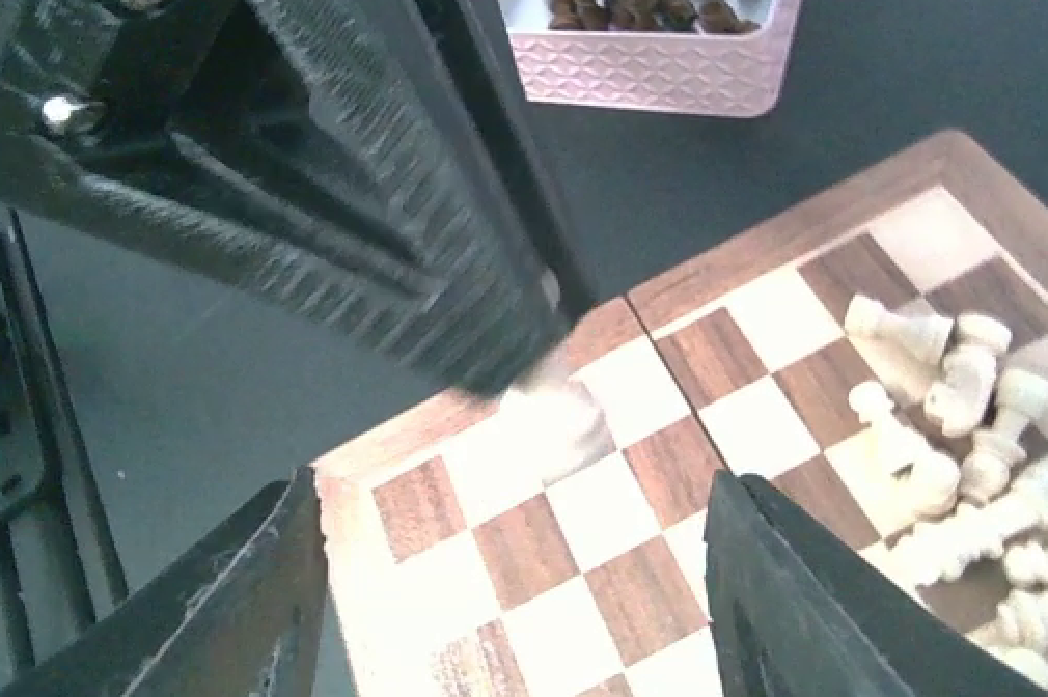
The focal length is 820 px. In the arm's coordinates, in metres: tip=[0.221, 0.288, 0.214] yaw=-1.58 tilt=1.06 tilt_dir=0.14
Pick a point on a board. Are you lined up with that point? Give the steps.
Board: at (507, 602)
Where the gripper would land if lowered straight down: (675, 673)
Offset right in the picture ≈ -0.052 m
Offset up in the picture ≈ 0.023 m
Picture right, in the arm's axes = (cos(yaw), sin(yaw)) = (cos(-1.58), sin(-1.58)) = (-0.009, -1.000)
Picture up, in the arm's axes = (-sin(yaw), cos(yaw)) = (1.000, -0.009)
Move = offset right · picture right + offset up · picture up = -0.052 · (-0.009, -1.000) + 0.023 · (1.000, -0.009) = (0.023, 0.052) m
New position = tip + move = (0.221, 0.288) + (0.023, 0.052) = (0.244, 0.340) m
Distance to move = √(0.023² + 0.052²) = 0.057 m
Lined up (within 0.02 m)? 0.057 ≥ 0.02, so no
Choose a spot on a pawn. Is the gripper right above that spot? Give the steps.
Pawn: at (926, 337)
Where the gripper would land if lowered straight down: (675, 673)
Offset right in the picture ≈ 0.092 m
Offset up in the picture ≈ 0.093 m
Picture right, in the arm's axes = (cos(yaw), sin(yaw)) = (cos(-1.58), sin(-1.58)) = (-0.009, -1.000)
Picture up, in the arm's axes = (-sin(yaw), cos(yaw)) = (1.000, -0.009)
Move = offset right · picture right + offset up · picture up = 0.092 · (-0.009, -1.000) + 0.093 · (1.000, -0.009) = (0.092, -0.093) m
New position = tip + move = (0.221, 0.288) + (0.092, -0.093) = (0.313, 0.195) m
Distance to move = √(0.092² + (-0.093)²) = 0.131 m
Lined up (within 0.02 m)? 0.131 ≥ 0.02, so no
